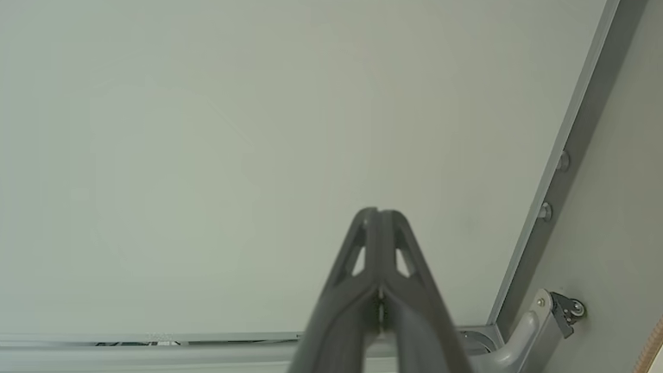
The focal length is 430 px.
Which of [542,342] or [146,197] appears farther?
[542,342]

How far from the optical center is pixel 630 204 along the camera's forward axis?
59.2 centimetres

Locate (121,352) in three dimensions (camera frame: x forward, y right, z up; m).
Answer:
(0.790, -0.380, -0.303)

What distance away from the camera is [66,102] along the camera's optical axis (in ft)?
1.971

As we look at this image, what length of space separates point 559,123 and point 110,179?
71.0 centimetres

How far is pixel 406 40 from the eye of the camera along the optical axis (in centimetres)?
57.5

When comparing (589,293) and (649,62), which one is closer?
(649,62)

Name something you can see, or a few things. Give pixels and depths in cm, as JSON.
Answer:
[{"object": "basket", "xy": [655, 343], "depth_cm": 37.8}]

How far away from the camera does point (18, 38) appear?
55.3 cm

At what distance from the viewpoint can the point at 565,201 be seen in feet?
2.469

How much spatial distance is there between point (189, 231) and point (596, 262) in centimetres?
68.5

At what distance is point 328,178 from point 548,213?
45.3 centimetres

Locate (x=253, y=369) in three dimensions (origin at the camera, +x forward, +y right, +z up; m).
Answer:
(0.778, -0.140, -0.333)

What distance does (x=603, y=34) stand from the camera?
57.1 cm

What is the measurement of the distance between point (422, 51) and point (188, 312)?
64.0cm

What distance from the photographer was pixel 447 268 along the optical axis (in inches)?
31.99

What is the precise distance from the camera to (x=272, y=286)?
0.811m

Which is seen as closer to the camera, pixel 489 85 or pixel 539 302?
pixel 489 85
